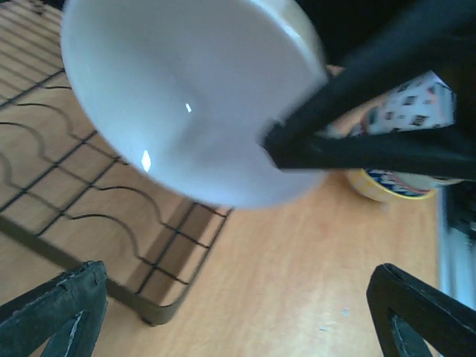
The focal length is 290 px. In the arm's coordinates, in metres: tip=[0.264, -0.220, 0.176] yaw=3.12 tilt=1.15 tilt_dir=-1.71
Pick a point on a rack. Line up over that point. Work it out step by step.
Rack: pixel (63, 178)
Going straight down, the gripper lands at: (183, 354)
Error right in the image ≈ -0.135 m
Error up in the image ≈ 0.139 m
Image right, in the arm's axes = (cos(yaw), sin(yaw)) = (cos(3.12), sin(3.12)) = (-1.000, 0.022)
Image up, in the arm's axes = (-sin(yaw), cos(yaw)) = (-0.022, -1.000)
Move = error right × image right + error up × image up = -0.135 × (-1.000, 0.022) + 0.139 × (-0.022, -1.000) = (0.132, -0.142) m
New position = tip + move = (0.264, -0.220) + (0.132, -0.142) = (0.396, -0.362) m
Length of the move = √(0.132² + (-0.142)²) = 0.194 m
Lined up to begin with (within 0.02 m)? 0.194 ≥ 0.02, so no
